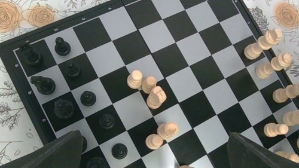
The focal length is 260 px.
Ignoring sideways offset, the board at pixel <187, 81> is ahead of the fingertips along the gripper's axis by 4.9 inches.
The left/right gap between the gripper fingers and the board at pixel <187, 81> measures 1.3 inches to the right.
